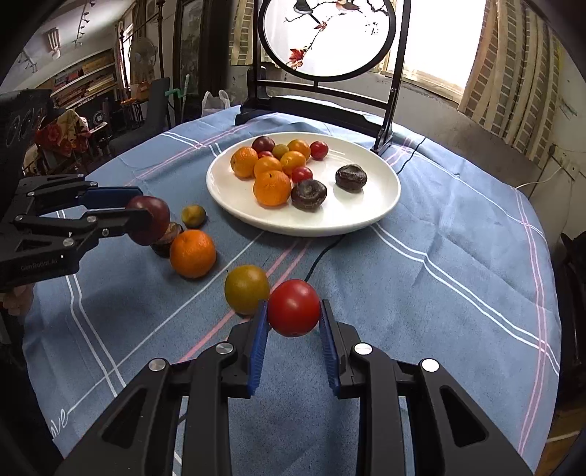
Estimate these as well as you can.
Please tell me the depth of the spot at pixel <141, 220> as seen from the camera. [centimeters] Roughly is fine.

About 13 centimeters

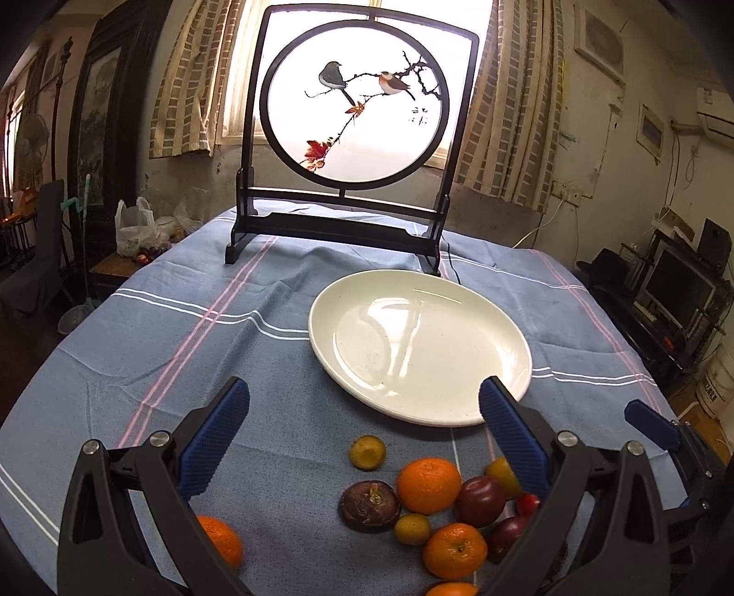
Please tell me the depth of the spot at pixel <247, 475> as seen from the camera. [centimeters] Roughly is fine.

About 17 centimeters

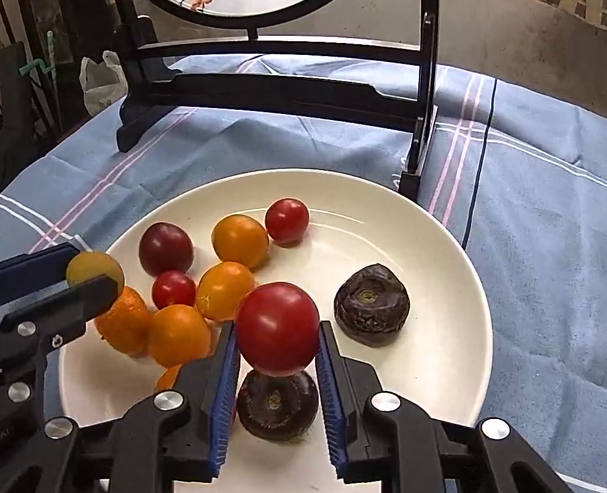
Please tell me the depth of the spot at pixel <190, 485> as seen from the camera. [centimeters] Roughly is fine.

About 16 centimeters

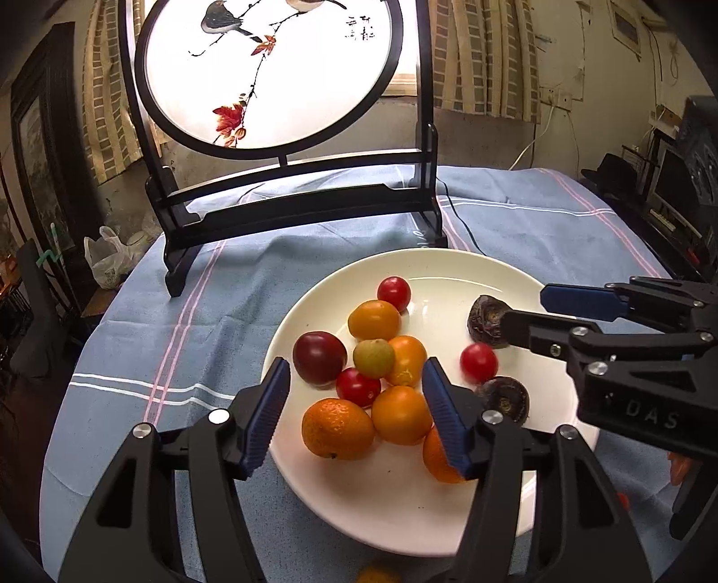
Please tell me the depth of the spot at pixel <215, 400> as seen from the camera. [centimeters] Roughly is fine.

About 19 centimeters

